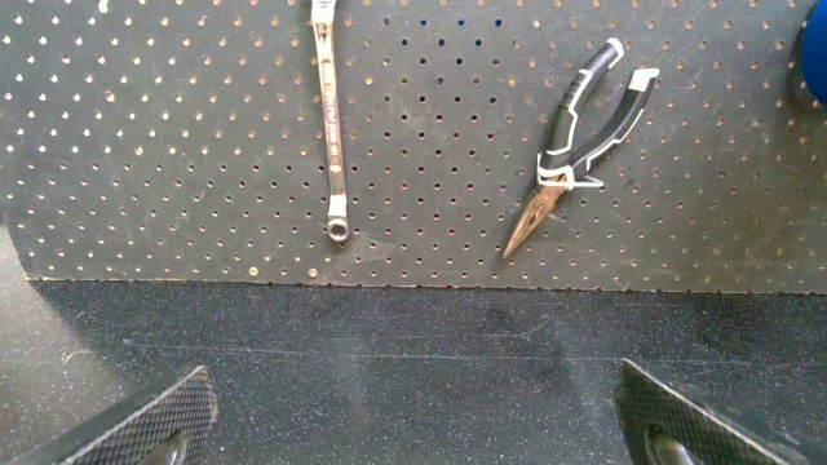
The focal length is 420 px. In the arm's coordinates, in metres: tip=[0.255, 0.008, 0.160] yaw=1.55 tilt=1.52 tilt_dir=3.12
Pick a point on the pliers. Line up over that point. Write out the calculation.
Pliers: at (564, 133)
Where the gripper would land: below the picture
Gap right in the picture ≈ 0.099 m
Gap up in the picture ≈ 0.235 m
Picture right, in the arm's axes = (cos(yaw), sin(yaw)) = (cos(1.55), sin(1.55)) = (0.021, 1.000)
Picture up, in the arm's axes = (-sin(yaw), cos(yaw)) = (-1.000, 0.021)
Move = gap right * picture right + gap up * picture up = 0.099 * (0.021, 1.000) + 0.235 * (-1.000, 0.021) = (-0.233, 0.104) m
Goal = tip + move = (0.255, 0.008) + (-0.233, 0.104) = (0.022, 0.112) m
Length of the move = sqrt((-0.233)^2 + 0.104^2) = 0.255 m
Already lined up (within 0.02 m)? 0.255 >= 0.02, so no
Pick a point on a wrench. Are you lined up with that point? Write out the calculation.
Wrench: at (331, 123)
Where the gripper would land: below the picture
Gap right in the picture ≈ -0.069 m
Gap up in the picture ≈ 0.235 m
Picture right, in the arm's axes = (cos(yaw), sin(yaw)) = (cos(1.55), sin(1.55)) = (0.021, 1.000)
Picture up, in the arm's axes = (-sin(yaw), cos(yaw)) = (-1.000, 0.021)
Move = gap right * picture right + gap up * picture up = -0.069 * (0.021, 1.000) + 0.235 * (-1.000, 0.021) = (-0.236, -0.064) m
Goal = tip + move = (0.255, 0.008) + (-0.236, -0.064) = (0.019, -0.056) m
Length of the move = sqrt((-0.236)^2 + (-0.064)^2) = 0.245 m
Lined up (within 0.02 m)? 0.245 >= 0.02, so no
